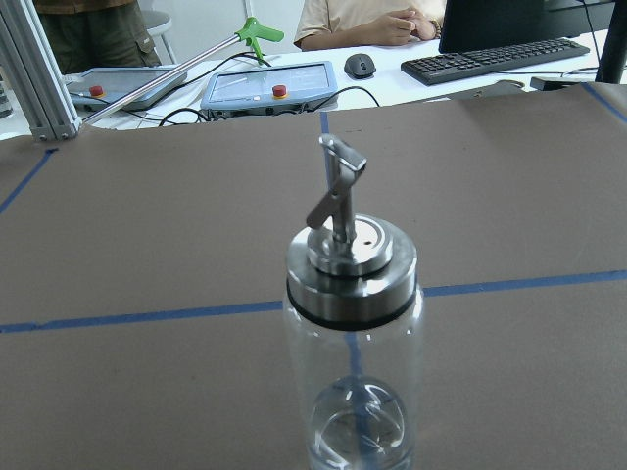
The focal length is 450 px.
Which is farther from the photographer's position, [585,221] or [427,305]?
[585,221]

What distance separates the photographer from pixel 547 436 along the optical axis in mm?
279

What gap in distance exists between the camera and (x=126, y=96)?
0.984 meters

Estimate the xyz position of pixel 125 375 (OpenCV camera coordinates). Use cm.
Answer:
(-14.1, 10.6, 33.8)

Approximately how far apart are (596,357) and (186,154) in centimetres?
52.0

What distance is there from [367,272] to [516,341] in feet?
0.743

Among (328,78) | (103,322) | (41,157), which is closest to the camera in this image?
(103,322)

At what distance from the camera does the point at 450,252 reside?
0.421 metres

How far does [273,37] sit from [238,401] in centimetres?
113.1

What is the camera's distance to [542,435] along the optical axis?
28.0 cm

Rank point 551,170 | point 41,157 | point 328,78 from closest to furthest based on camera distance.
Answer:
point 551,170, point 41,157, point 328,78

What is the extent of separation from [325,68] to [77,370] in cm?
91.8

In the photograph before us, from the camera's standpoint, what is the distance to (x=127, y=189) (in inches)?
21.97

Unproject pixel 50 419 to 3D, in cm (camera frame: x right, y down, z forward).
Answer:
(-18.3, 12.9, 31.3)

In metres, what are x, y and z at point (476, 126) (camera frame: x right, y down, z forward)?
(0.222, -0.146, 0.621)

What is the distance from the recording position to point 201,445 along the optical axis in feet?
0.953

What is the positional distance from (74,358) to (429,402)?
270 millimetres

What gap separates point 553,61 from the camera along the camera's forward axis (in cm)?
109.4

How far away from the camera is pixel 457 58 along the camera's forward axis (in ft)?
3.633

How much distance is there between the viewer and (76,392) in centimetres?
32.9

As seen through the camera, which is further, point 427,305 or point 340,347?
point 427,305

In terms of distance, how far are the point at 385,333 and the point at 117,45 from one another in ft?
5.787
